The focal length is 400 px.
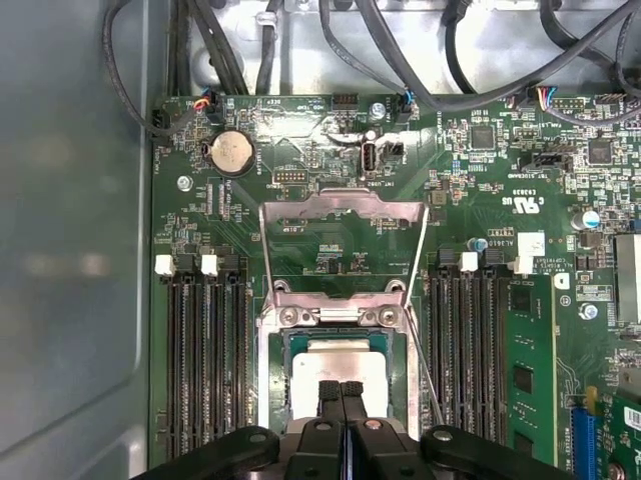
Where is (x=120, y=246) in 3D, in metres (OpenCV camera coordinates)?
(-0.085, 0.001, 0.170)

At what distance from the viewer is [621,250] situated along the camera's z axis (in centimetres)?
18.7

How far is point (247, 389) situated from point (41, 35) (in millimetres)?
158

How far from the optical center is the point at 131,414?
0.177m

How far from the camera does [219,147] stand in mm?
189

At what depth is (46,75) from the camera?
12.3cm

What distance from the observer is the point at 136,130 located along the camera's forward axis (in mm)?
185

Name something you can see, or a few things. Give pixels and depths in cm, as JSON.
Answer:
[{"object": "cpu", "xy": [340, 362], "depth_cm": 18.2}, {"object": "motherboard", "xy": [332, 150], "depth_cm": 19.5}, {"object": "cover", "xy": [346, 204], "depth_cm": 19.2}]

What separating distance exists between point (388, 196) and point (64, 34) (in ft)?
0.466

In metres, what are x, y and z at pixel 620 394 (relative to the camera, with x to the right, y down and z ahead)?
(0.127, 0.063, 0.166)

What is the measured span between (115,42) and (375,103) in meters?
0.118

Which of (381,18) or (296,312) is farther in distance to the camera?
(296,312)

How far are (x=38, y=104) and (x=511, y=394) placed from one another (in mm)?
213

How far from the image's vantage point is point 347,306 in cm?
18.3

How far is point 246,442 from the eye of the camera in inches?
4.00

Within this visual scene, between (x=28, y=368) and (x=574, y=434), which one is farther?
(x=574, y=434)

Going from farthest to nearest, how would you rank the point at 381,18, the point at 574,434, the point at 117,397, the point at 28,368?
the point at 574,434
the point at 117,397
the point at 381,18
the point at 28,368

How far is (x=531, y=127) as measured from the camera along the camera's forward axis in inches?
7.72
